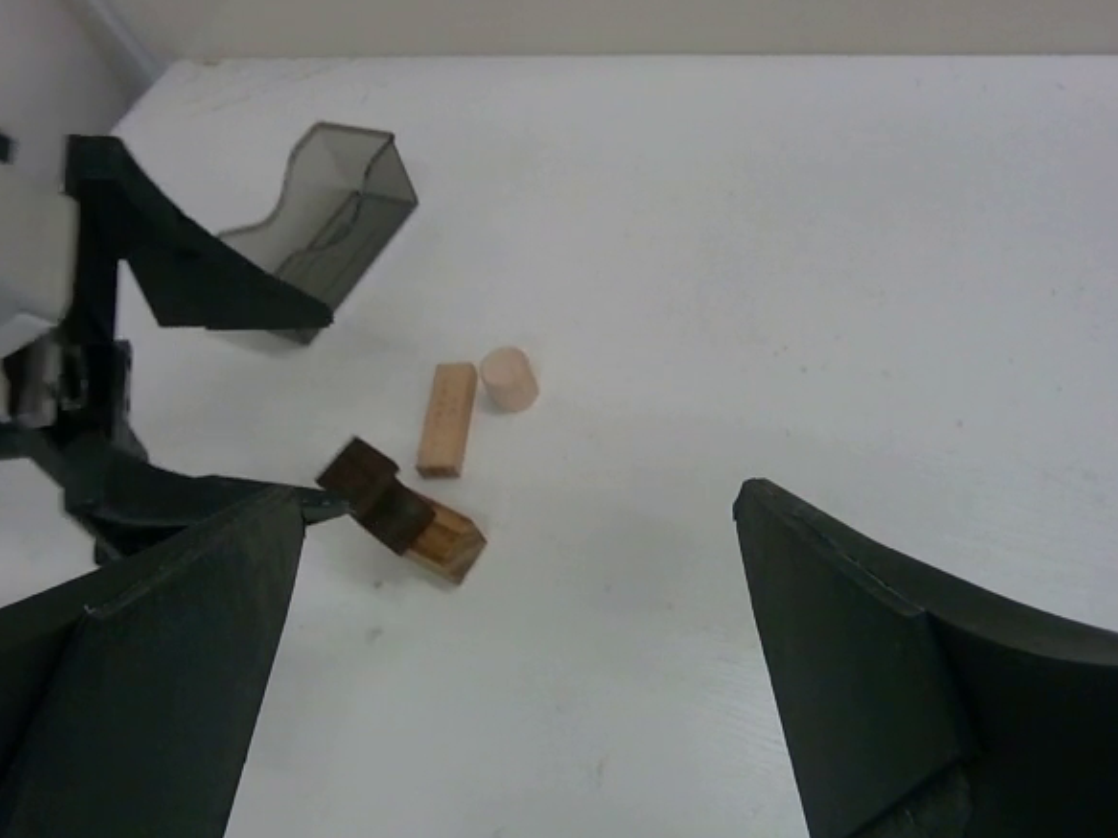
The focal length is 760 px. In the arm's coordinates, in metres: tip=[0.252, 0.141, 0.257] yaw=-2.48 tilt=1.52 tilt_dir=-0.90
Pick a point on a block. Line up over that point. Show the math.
Block: pixel (449, 415)
Going straight down, the gripper lands at: (662, 763)
Gap right in the image ≈ -0.106 m
Gap up in the image ≈ 0.196 m
Image right, in the arm's axes = (cos(yaw), sin(yaw)) = (cos(-2.48), sin(-2.48)) = (-0.789, -0.614)
Image up, in the arm's axes = (-sin(yaw), cos(yaw)) = (0.614, -0.789)
Move = gap right × image right + gap up × image up = -0.106 × (-0.789, -0.614) + 0.196 × (0.614, -0.789) = (0.204, -0.090) m
Target = tip + move = (0.252, 0.141) + (0.204, -0.090) = (0.456, 0.051) m
Length of the move = √(0.204² + (-0.090)²) = 0.223 m
Lined up before the move (within 0.02 m)? 0.223 ≥ 0.02, so no
